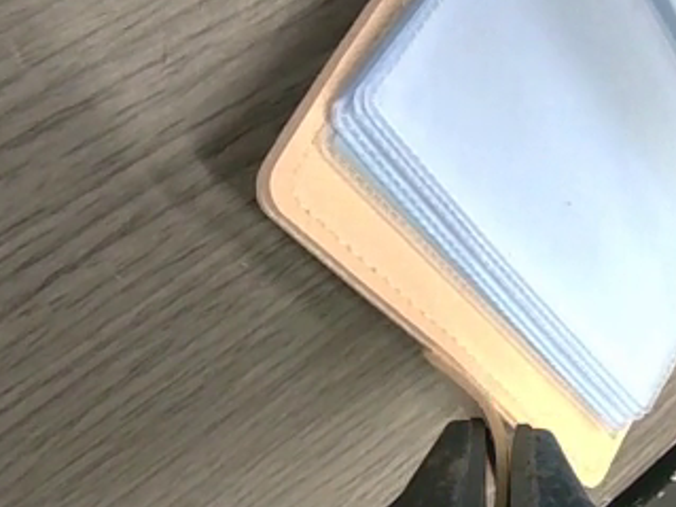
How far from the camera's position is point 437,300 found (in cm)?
15.7

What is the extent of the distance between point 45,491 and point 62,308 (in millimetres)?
30

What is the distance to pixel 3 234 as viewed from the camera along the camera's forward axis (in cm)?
13.8

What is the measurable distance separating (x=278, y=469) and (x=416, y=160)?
2.45 inches

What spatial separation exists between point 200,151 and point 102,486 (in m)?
0.056

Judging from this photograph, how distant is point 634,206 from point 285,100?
70mm

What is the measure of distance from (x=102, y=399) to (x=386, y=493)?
0.196ft

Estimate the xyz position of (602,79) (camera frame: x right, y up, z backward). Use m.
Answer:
(0.048, 0.031, -0.162)

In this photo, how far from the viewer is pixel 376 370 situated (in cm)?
17.2

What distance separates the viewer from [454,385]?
0.181m

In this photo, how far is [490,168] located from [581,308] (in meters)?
0.036

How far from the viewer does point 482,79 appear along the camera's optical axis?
15.0 cm

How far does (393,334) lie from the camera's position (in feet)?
0.562

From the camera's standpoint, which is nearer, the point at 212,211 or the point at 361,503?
the point at 212,211

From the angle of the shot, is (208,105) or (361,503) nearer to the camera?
(208,105)

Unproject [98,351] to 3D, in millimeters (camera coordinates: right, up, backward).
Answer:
(-36, -15, -148)

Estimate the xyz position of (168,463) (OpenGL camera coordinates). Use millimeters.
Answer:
(-28, -35, -158)

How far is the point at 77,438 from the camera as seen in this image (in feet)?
0.494

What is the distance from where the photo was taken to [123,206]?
0.474 feet

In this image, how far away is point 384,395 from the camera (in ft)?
0.570
